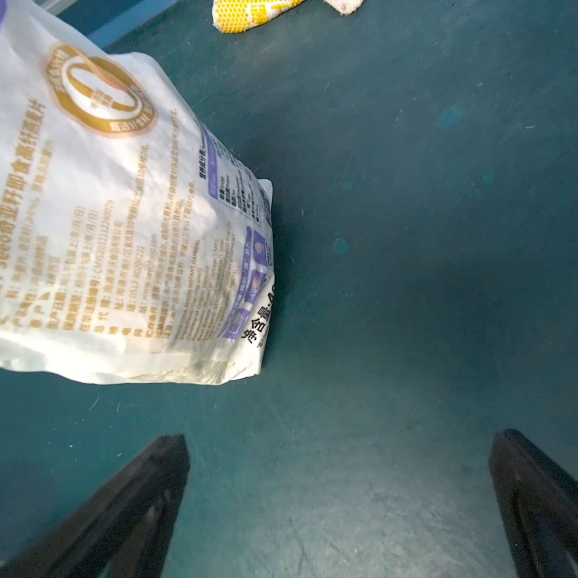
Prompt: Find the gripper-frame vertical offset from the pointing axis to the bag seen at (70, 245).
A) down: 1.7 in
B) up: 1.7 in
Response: B

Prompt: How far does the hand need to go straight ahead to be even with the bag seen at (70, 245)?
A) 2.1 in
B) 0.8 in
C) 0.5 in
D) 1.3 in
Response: A

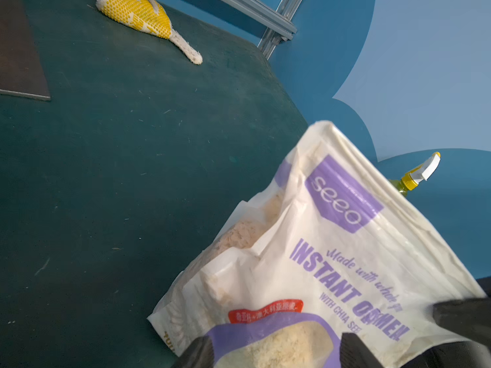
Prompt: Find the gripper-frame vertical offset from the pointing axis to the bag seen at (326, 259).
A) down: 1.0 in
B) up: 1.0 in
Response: B

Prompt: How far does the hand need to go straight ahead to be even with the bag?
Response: 0.7 in

